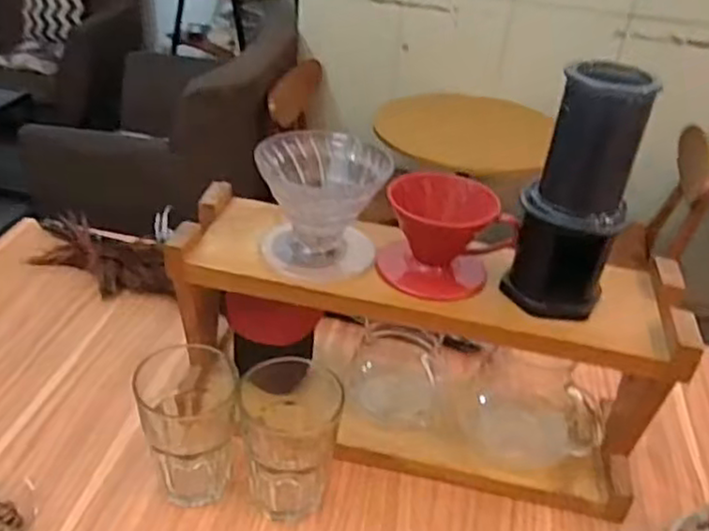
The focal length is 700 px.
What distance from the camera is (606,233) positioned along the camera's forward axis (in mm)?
548

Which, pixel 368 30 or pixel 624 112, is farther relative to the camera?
pixel 368 30

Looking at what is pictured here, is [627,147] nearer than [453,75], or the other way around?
[627,147]

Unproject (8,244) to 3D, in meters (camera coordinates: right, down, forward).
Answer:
(-0.461, -0.027, 0.906)

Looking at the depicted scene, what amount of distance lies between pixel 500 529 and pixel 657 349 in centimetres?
21.4

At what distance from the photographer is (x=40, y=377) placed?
727 millimetres

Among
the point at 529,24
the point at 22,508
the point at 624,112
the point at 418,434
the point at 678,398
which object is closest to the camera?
the point at 624,112

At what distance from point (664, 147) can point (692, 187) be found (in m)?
0.454

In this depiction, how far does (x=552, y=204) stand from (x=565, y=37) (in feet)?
6.242

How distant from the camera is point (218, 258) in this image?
58.9 cm

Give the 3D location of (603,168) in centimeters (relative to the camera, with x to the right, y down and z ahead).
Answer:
(18.2, -7.2, 52.2)

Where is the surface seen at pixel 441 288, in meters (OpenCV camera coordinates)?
(0.076, 0.021, 0.618)

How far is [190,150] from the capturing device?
200.3 cm

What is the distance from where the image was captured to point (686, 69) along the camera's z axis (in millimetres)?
2306

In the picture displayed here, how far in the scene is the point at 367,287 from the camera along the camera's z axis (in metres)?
0.609

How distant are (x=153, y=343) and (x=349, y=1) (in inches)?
69.40

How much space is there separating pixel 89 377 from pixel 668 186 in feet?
7.457

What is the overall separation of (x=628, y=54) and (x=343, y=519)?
203.0cm

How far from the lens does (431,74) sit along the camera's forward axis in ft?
7.665

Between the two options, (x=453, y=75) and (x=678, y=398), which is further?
(x=453, y=75)

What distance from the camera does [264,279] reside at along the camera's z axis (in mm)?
589

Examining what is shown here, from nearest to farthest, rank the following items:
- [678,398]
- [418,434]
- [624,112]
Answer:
[624,112], [418,434], [678,398]

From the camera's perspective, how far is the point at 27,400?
0.700m
